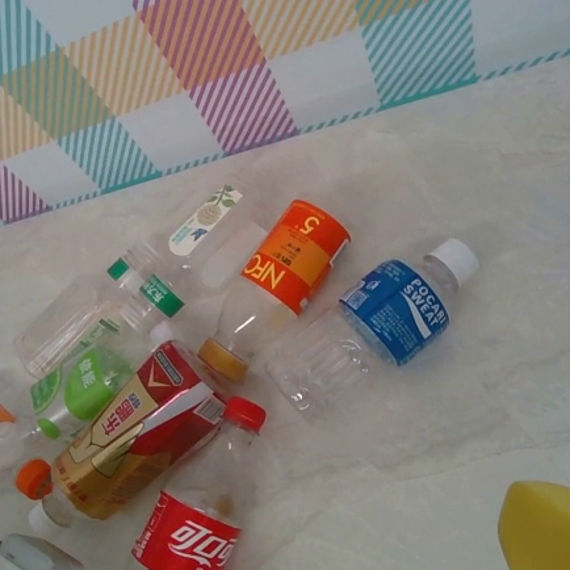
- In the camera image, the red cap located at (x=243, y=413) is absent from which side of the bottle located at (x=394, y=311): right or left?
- right
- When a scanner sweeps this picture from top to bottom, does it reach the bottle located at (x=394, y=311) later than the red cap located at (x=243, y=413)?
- no
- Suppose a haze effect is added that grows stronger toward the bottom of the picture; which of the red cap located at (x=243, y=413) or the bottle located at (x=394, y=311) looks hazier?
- the red cap
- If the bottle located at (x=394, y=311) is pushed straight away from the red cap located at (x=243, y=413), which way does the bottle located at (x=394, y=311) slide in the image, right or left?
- right
